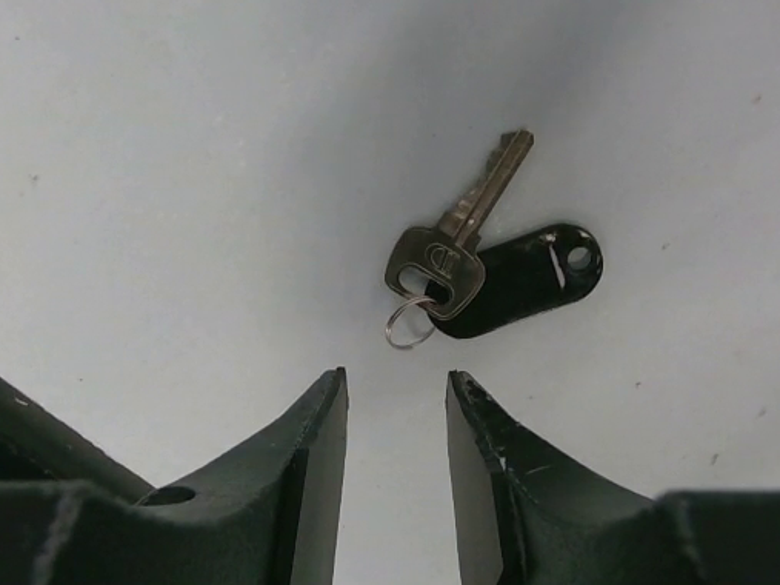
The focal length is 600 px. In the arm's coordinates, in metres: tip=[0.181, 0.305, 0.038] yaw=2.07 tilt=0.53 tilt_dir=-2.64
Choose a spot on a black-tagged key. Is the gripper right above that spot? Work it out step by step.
Black-tagged key: at (542, 271)
Where the gripper would land: (397, 343)
Gap right in the picture ≈ 0.039 m
Gap up in the picture ≈ 0.022 m
Picture right, in the arm's axes = (cos(yaw), sin(yaw)) = (cos(2.07), sin(2.07)) = (-0.479, 0.878)
Picture up, in the arm's axes = (-sin(yaw), cos(yaw)) = (-0.878, -0.479)
Move = gap right * picture right + gap up * picture up = 0.039 * (-0.479, 0.878) + 0.022 * (-0.878, -0.479) = (-0.038, 0.024) m
New position = tip + move = (0.181, 0.305) + (-0.038, 0.024) = (0.143, 0.329) m
Length of the move = sqrt((-0.038)^2 + 0.024^2) = 0.045 m
Lined up (within 0.02 m)? 0.045 >= 0.02, so no
